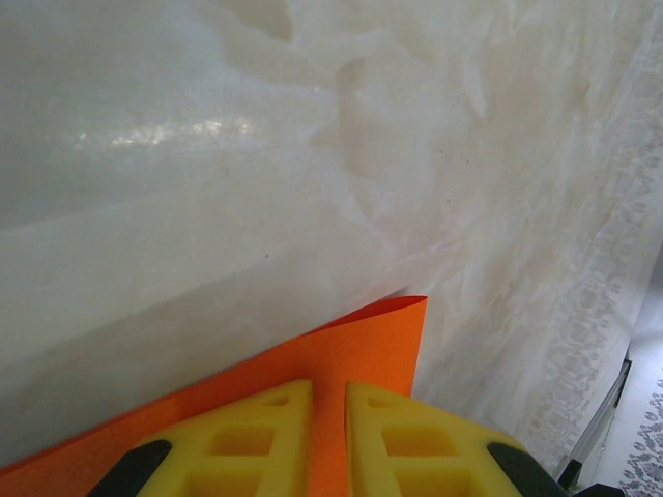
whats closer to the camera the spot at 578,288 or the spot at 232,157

spot at 232,157

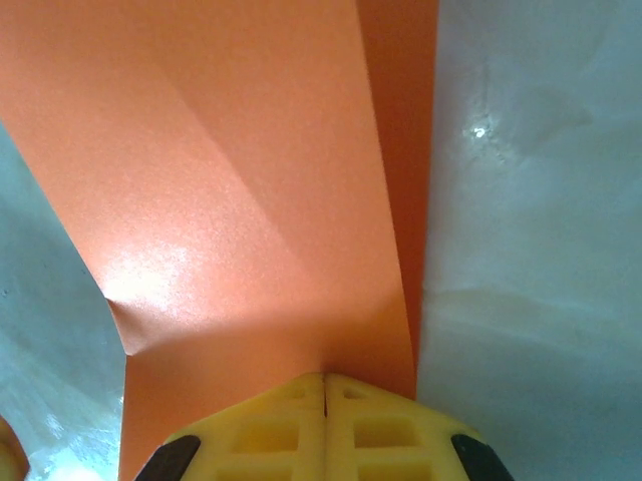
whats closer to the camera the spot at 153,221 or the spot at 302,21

spot at 302,21

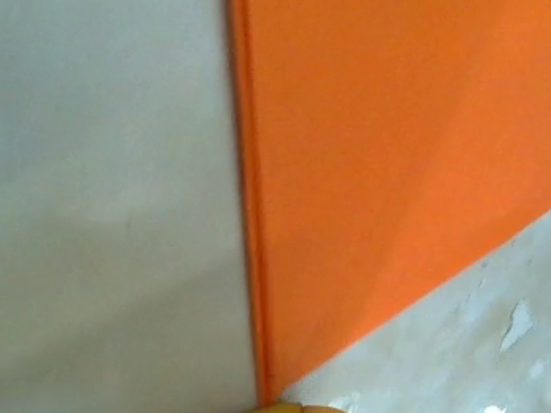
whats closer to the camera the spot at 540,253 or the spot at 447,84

spot at 447,84

